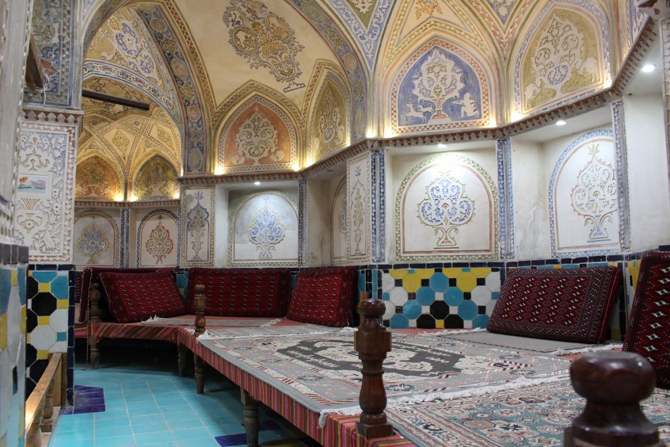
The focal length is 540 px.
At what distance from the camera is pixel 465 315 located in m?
6.37

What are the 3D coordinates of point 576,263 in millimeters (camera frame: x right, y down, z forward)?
(2516, 416, 5641)

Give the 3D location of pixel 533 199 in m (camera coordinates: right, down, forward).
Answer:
(2.31, -0.27, 6.29)

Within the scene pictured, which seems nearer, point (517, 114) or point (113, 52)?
point (517, 114)

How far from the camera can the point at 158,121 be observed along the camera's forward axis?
11336 mm

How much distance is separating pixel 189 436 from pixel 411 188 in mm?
3978

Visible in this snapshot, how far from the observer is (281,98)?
8633mm

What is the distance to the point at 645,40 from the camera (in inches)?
159

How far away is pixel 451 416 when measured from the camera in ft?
8.01

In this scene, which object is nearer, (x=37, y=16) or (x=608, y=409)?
(x=608, y=409)

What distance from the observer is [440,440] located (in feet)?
6.89

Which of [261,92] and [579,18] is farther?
[261,92]

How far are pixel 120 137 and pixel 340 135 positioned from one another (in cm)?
660

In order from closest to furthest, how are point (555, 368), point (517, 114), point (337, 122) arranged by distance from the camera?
point (555, 368)
point (517, 114)
point (337, 122)

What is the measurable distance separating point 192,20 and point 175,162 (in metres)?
4.86

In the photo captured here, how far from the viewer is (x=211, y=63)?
8234 millimetres

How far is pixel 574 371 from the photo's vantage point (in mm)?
769

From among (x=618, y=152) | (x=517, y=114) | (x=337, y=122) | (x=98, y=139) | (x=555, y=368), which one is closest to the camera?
(x=555, y=368)

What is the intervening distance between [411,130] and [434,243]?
4.68ft

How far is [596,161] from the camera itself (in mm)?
5699

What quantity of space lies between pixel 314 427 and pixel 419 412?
52 centimetres

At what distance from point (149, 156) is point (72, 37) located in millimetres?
7321

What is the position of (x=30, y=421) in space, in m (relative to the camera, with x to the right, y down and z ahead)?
(-1.45, 0.95, 2.58)
